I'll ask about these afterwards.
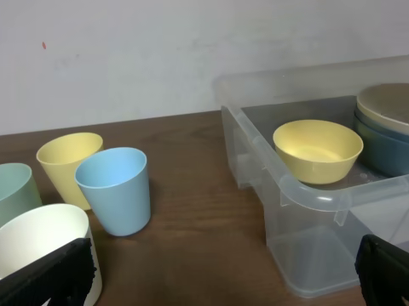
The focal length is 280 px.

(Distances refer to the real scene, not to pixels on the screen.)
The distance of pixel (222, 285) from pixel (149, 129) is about 372 mm.
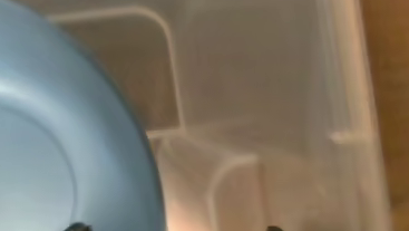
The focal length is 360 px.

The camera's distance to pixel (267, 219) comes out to 208 mm.
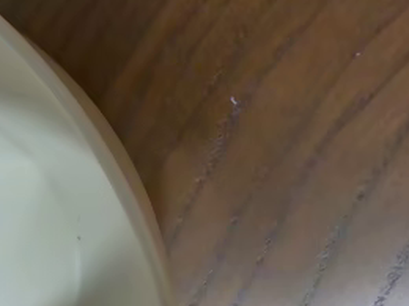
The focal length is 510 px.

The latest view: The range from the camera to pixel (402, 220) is 137 mm.
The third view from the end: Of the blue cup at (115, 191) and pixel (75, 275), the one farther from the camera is the blue cup at (115, 191).
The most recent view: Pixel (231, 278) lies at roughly 142 mm from the camera.
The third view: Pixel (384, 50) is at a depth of 130 mm.
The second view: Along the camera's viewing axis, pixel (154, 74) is 197 mm out.
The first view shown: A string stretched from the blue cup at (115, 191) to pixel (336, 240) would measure 206 mm.
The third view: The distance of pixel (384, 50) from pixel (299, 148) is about 31 mm.
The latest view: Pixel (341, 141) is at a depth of 134 mm.
